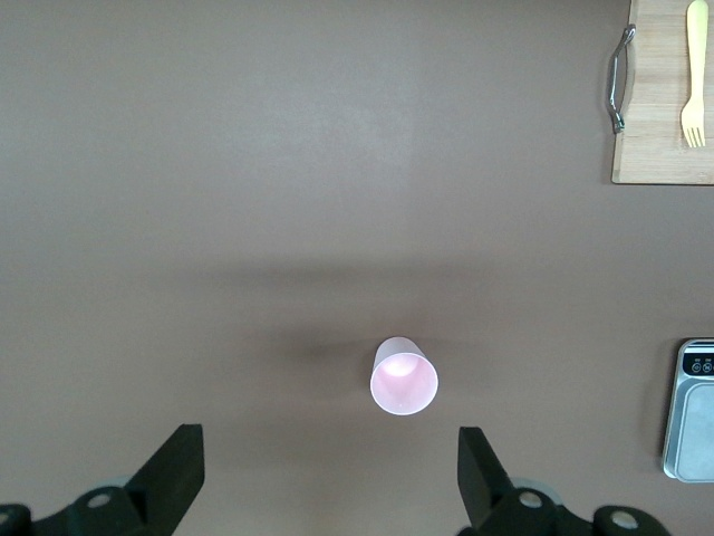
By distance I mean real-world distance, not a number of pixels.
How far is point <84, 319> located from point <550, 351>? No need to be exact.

Close to 24 inches.

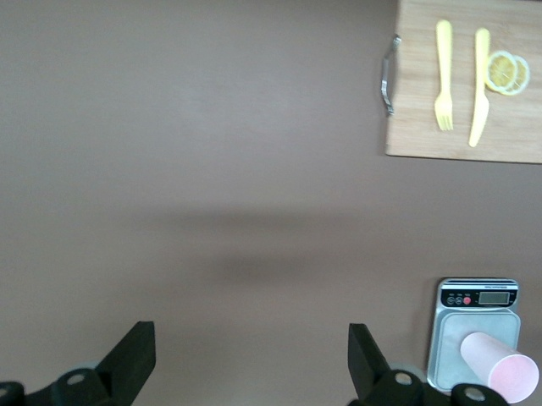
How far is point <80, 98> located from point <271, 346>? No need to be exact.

Close to 19 inches.

